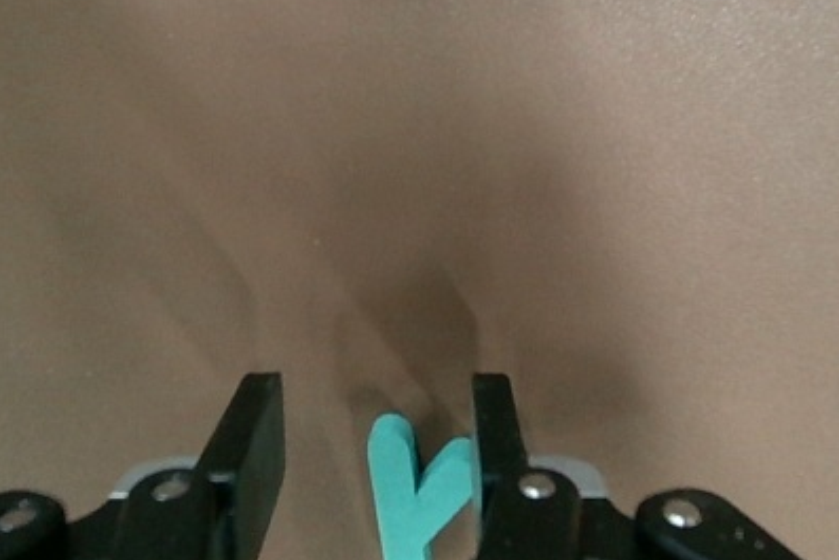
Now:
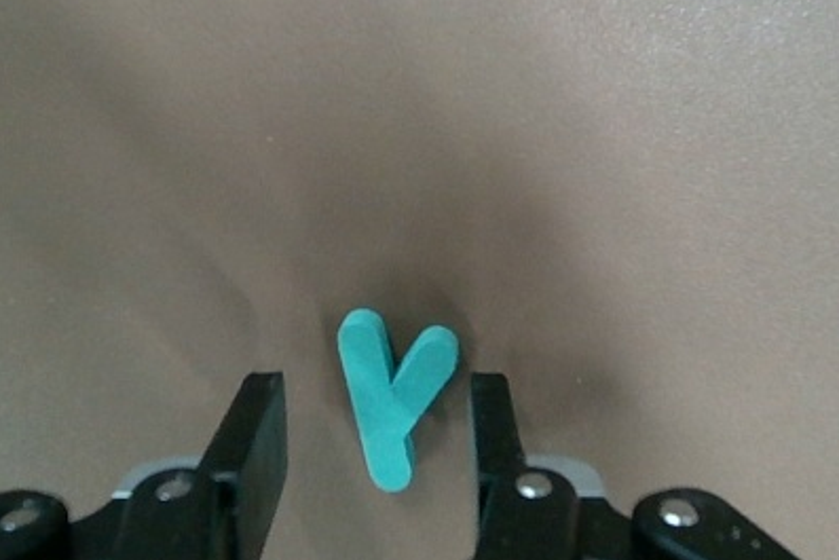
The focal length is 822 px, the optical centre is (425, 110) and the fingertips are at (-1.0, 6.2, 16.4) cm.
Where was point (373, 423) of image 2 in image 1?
[394, 530]
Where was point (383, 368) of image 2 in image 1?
[409, 478]
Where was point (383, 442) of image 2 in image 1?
[403, 551]
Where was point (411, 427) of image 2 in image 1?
[431, 538]
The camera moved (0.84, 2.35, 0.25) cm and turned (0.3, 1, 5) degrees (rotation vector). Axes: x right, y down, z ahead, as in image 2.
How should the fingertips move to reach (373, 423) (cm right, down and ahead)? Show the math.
Same point in image 1: (394, 530)
Lens distortion: small
Corrected for the turn = (394, 530) rotated by (-0.3, -1, -5) degrees = (417, 537)
Shift in y = 537 − 423 = 114 px
Pixels from centre = 537 − 110 = 427 px
Depth = (focal length × move down − pixels from centre × move ahead) ÷ shift = (822 × 2.35 − 427 × 0.25) ÷ 114 = (1931.7 − 106.75) ÷ 114 = 1824.95 ÷ 114 = 16.0 cm
Right of the camera = (x − centre x) × depth ÷ focal length = (373 − 425) × 16.0 ÷ 822 = -1.0 cm
Down from the camera = (y − centre y) × depth ÷ focal length = (423 − 110) × 16.0 ÷ 822 = 6.1 cm
From the fingertips = (right, down, depth) − fingertips = (-1.0, 6.1, 16.0) − (-1.0, 6.2, 16.4) = (0.0, -0.1, -0.4) cm
Between the fingers? yes
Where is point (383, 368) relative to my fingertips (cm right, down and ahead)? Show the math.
Same point in image 1: (409, 478)
Lens distortion: small
Corrected for the turn = (409, 478) rotated by (-0.3, -1, -5) degrees = (427, 484)
Shift in y = 484 − 368 = 116 px
Pixels from centre = 484 − 110 = 374 px
Depth = (focal length × move down − pixels from centre × move ahead) ÷ shift = (822 × 2.35 − 374 × 0.25) ÷ 116 = (1931.7 − 93.5) ÷ 116 = 1838.2 ÷ 116 = 15.8 cm
Right of the camera = (x − centre x) × depth ÷ focal length = (383 − 425) × 15.8 ÷ 822 = -0.8 cm
Down from the camera = (y − centre y) × depth ÷ focal length = (368 − 110) × 15.8 ÷ 822 = 5.0 cm
From the fingertips = (right, down, depth) − fingertips = (-0.8, 5.0, 15.8) − (-1.0, 6.2, 16.4) = (0.2, -1.2, -0.6) cm
Between the fingers? maybe
